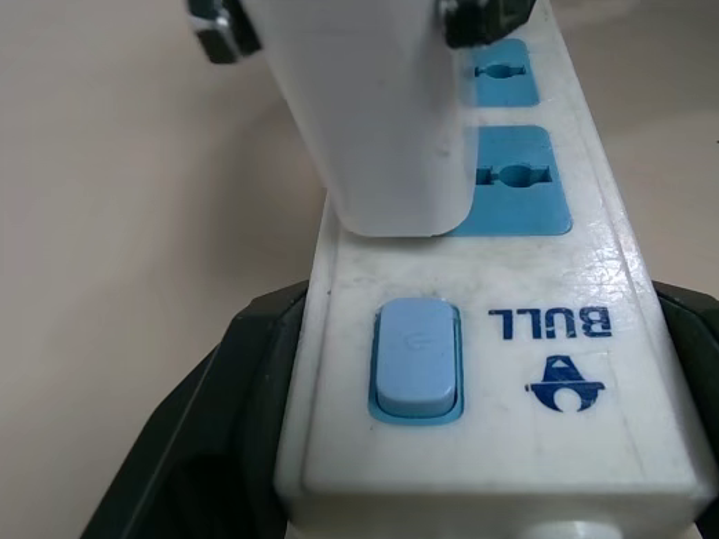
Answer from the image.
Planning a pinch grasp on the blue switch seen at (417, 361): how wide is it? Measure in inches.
0.5 in.
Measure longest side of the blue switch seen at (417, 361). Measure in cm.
1.9 cm.
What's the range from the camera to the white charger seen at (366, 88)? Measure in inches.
2.4 in.
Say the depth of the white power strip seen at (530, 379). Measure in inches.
3.0 in.
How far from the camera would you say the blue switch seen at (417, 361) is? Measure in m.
0.075 m.
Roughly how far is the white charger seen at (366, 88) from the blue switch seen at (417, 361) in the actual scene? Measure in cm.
3.7 cm.
